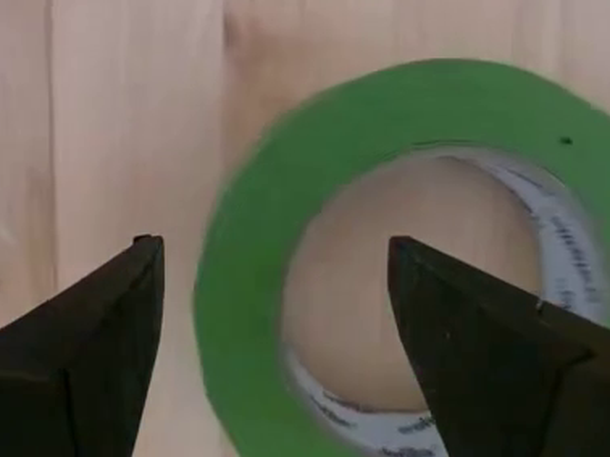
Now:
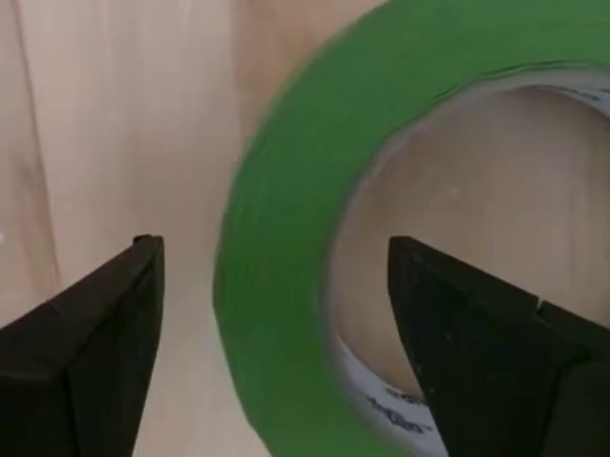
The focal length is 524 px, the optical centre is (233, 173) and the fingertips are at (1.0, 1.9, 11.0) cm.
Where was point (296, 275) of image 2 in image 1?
[262, 284]
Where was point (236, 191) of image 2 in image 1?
[220, 212]
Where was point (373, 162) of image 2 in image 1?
[328, 202]
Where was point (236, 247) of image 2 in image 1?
[212, 260]
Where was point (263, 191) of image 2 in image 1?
[241, 214]
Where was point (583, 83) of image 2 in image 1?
[483, 158]
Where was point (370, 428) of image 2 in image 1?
[311, 420]
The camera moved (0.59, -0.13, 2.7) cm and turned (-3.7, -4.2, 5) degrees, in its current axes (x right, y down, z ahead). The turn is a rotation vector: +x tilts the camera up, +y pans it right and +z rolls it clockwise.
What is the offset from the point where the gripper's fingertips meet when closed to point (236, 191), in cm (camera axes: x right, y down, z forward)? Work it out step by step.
Match in image 1: (220, 212)
Lens distortion: small
Without the rotation = (220, 212) rotated by (3.7, 4.2, -5) degrees = (260, 177)
Disparity in x = 260 − 236 = 24 px
Pixels from centre = 260 − 233 = 27 px
Depth = (focal length × move right − pixels from centre × move ahead) ÷ disparity = (524 × 0.59 − 27 × 2.7) ÷ 24 = (309.16 − 72.9) ÷ 24 = 236.26 ÷ 24 = 9.8 cm
Right of the camera = (x − centre x) × depth ÷ focal length = (236 − 233) × 9.8 ÷ 524 = 0.1 cm
Down from the camera = (y − centre y) × depth ÷ focal length = (191 − 173) × 9.8 ÷ 524 = 0.3 cm
From the fingertips = (right, down, depth) − fingertips = (0.1, 0.3, 9.8) − (1.0, 1.9, 11.0) = (-0.9, -1.6, -1.2) cm
Is that point where the fingertips would close? no
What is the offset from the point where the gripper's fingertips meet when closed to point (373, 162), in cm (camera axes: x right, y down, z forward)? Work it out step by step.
Match in image 1: (328, 202)
Lens distortion: small
Without the rotation = (328, 202) rotated by (3.7, 4.2, -5) degrees = (369, 158)
Disparity in x = 369 − 373 = -4 px, too small to triangulate
Depth ≈ 9.4 cm
Right of the camera = (x − centre x) × depth ÷ focal length = (373 − 233) × 9.4 ÷ 524 = 2.5 cm
Down from the camera = (y − centre y) × depth ÷ focal length = (162 − 173) × 9.4 ÷ 524 = -0.2 cm
From the fingertips = (right, down, depth) − fingertips = (2.5, -0.2, 9.4) − (1.0, 1.9, 11.0) = (1.5, -2.1, -1.6) cm
Is that point where the fingertips would close? no
